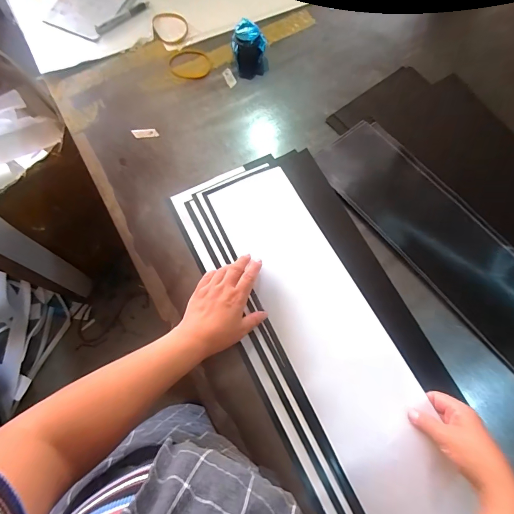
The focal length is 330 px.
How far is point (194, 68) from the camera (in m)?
0.702
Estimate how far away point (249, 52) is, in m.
0.638
